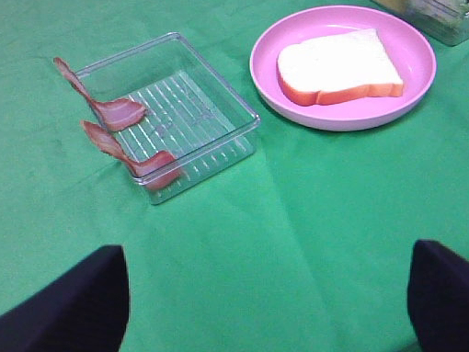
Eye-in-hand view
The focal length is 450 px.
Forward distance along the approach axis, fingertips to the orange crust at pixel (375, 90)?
0.398 m
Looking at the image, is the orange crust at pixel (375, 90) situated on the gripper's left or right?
right
